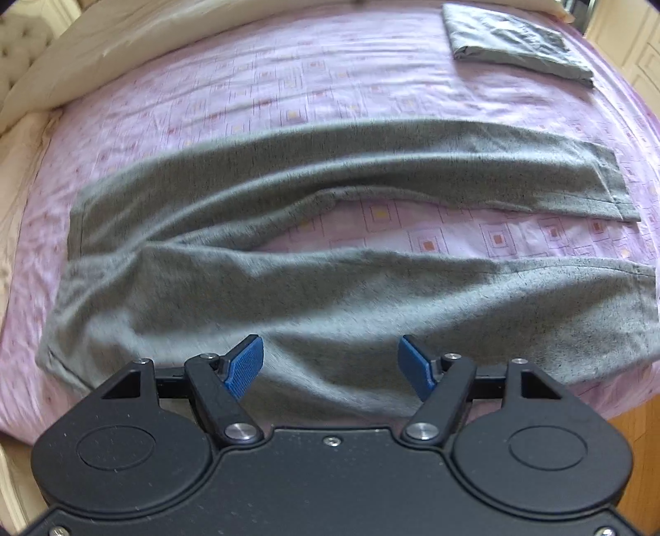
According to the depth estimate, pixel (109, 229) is 0.34 metres from the camera.
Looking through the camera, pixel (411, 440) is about 0.06 metres away.
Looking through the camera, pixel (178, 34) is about 0.50 metres away.
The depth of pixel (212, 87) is 0.44 metres.
